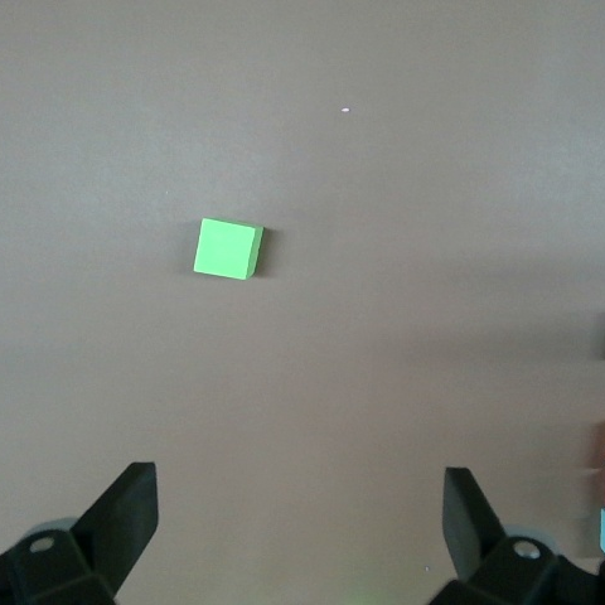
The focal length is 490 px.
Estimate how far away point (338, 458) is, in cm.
64.4
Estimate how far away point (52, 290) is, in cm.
61.1
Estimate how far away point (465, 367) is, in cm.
62.0
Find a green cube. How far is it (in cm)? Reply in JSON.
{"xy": [228, 246], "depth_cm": 53.9}
